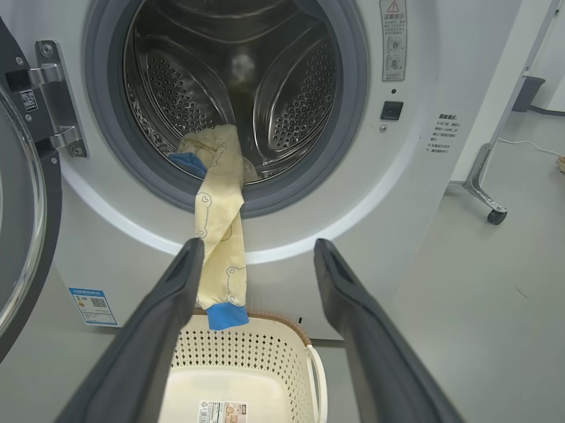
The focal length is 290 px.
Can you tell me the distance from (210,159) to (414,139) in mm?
305

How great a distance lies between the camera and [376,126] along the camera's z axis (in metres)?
0.359

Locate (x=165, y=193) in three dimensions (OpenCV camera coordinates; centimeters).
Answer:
(-16.9, -2.5, 40.1)

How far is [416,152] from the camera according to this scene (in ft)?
1.186

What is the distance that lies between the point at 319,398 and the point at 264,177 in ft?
1.031

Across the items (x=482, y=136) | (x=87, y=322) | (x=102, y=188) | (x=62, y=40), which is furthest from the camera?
(x=482, y=136)

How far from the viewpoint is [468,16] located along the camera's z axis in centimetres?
28.2

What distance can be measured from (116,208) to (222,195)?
6.37 inches

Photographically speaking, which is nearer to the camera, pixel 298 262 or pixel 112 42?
pixel 112 42

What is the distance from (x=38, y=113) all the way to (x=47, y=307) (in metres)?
0.514

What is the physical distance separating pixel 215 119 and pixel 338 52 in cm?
22.9

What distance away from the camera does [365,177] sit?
39.8 cm

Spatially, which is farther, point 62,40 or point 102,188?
point 102,188

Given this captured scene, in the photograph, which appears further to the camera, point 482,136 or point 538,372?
point 482,136

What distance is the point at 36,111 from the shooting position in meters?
0.278

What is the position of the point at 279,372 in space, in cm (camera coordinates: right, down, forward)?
(-0.5, 28.2, 50.8)

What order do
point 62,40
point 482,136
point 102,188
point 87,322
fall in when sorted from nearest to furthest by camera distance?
point 62,40, point 102,188, point 87,322, point 482,136

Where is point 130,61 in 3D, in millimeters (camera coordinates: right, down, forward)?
(-196, -194, 348)

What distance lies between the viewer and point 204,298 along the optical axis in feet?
1.477

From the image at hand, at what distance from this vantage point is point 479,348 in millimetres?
632

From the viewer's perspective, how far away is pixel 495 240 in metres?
0.964

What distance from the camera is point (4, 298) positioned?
0.218 m
